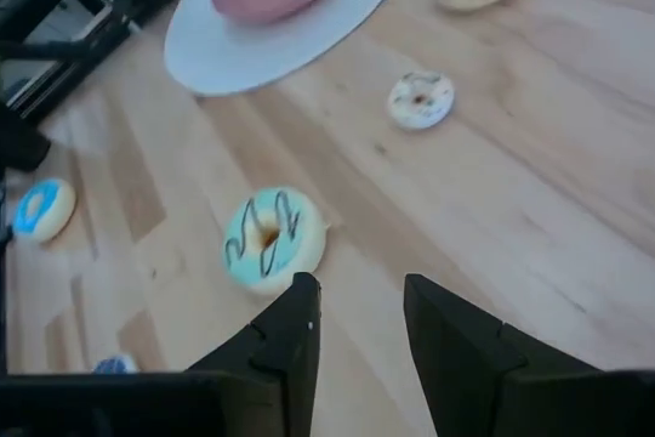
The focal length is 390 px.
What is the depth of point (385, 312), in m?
0.251
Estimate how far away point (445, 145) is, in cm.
28.3
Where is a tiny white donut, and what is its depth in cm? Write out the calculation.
Pixel: (422, 96)
Edges: (388, 100), (453, 100)
Size in the image = 453 - 388 = 65 px
True size ≈ 4.7 cm
Depth = focal length × true size / size in the image = 390 × 4.7 / 65 = 28.2 cm
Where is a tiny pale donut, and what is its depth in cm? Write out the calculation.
Pixel: (277, 231)
Edges: (236, 279), (312, 203)
Size in the image = √((312 - 236)² + (279 - 203)²) = 107 px
True size ≈ 7.7 cm
Depth = focal length × true size / size in the image = 390 × 7.7 / 107 = 28.1 cm
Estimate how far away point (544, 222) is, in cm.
23.1
